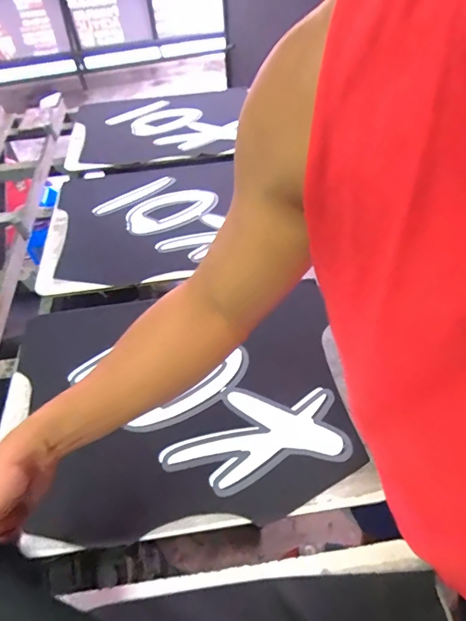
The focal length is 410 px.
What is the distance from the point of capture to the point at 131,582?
0.487 meters

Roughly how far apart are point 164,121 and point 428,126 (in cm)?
123.7

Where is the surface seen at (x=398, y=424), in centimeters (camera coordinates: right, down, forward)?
(14.7, 10.1, 36.4)

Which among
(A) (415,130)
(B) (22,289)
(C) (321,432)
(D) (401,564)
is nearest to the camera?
(A) (415,130)

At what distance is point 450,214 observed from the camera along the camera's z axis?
206 millimetres

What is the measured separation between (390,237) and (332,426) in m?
0.429

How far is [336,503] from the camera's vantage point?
0.535 metres

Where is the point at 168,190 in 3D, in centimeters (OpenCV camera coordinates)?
(-16.2, -30.1, 102.4)

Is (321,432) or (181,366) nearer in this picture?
(181,366)

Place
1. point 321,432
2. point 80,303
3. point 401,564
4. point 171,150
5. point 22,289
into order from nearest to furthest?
point 401,564 < point 321,432 < point 80,303 < point 22,289 < point 171,150

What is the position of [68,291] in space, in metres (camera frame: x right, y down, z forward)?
(-0.325, -0.038, 0.811)

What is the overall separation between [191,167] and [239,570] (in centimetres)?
90.2

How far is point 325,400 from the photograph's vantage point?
0.626m

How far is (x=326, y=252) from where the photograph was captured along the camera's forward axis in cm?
27.9

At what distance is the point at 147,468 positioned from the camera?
57.2cm

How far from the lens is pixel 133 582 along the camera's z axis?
48.7 cm

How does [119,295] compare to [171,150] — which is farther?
[171,150]

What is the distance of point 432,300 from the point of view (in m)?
0.240

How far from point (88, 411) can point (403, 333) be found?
30.0cm

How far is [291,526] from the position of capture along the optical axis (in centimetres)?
52.1

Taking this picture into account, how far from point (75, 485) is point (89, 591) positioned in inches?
4.91

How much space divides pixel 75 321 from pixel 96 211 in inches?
12.44

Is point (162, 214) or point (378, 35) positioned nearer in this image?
point (378, 35)
